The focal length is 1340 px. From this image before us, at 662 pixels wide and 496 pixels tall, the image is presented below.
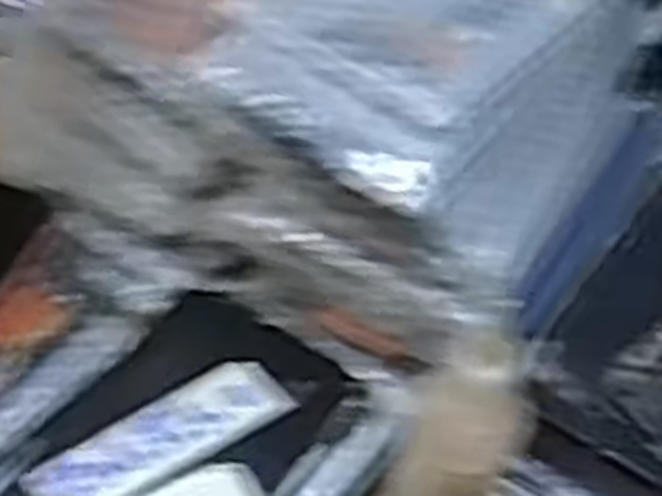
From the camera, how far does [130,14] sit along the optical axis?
45.2 centimetres

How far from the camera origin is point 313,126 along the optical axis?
0.41 meters

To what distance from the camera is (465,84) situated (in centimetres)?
41.3

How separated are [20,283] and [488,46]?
18.5cm

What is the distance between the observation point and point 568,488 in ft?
1.53

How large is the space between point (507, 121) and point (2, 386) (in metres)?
0.19

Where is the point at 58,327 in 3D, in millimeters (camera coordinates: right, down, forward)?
(-97, 28, 474)

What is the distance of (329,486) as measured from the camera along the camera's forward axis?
441mm

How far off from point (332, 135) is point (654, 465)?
0.16 meters

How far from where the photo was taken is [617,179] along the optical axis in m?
0.54

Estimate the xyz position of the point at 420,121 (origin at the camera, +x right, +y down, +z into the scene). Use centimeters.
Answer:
(2.7, -3.8, 40.5)

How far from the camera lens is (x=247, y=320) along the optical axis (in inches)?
18.41

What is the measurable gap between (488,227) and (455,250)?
0.01m

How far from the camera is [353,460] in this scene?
1.474ft

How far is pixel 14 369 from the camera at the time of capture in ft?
1.51

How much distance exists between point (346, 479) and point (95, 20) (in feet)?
0.57

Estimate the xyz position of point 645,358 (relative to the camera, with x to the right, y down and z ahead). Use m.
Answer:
(0.110, 0.039, 0.471)
